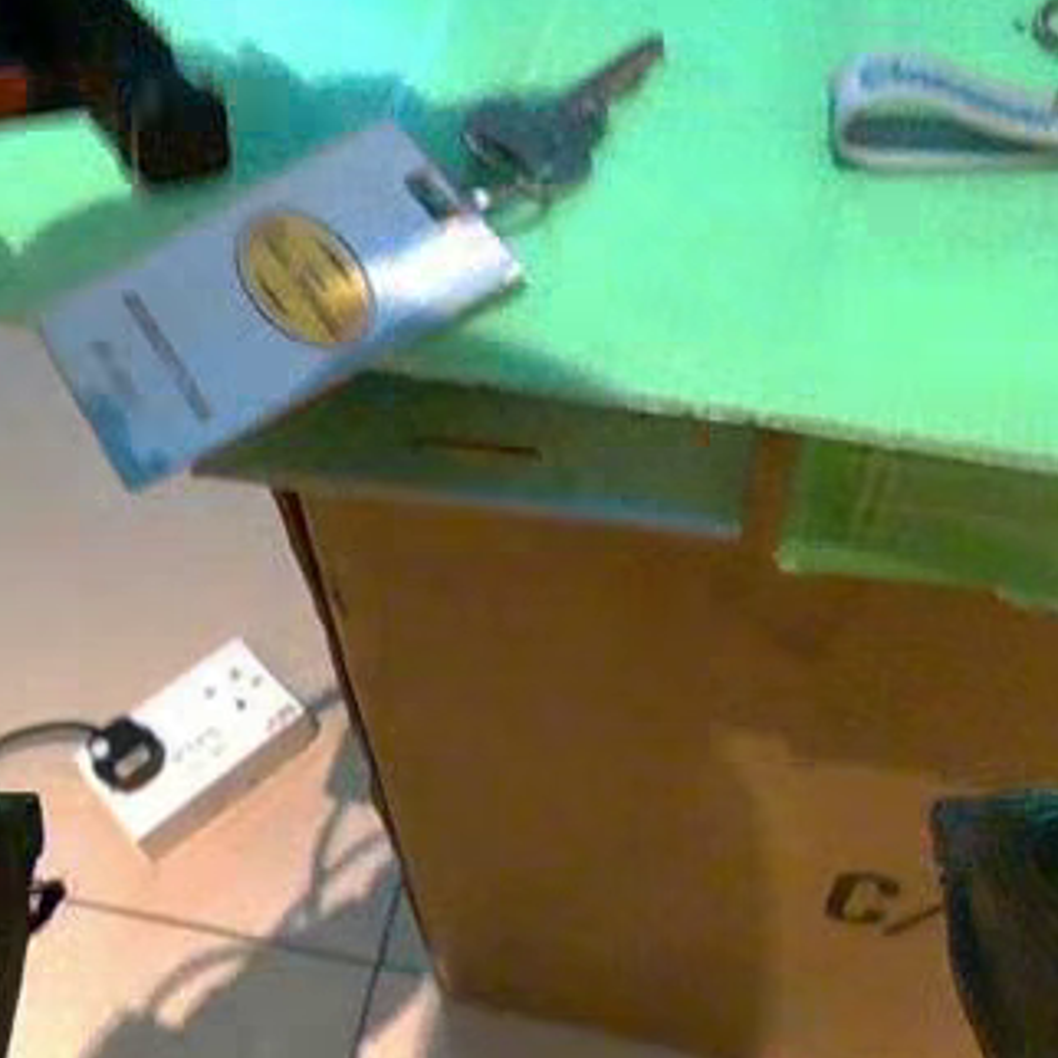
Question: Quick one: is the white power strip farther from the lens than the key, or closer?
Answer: Farther

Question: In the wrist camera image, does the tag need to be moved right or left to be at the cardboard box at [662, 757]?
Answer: Right

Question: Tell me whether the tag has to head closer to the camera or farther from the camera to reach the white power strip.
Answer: Farther

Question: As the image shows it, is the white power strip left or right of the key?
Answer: Left

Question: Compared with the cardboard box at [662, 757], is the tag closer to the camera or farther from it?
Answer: Closer

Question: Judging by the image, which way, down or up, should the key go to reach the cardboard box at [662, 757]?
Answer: Down

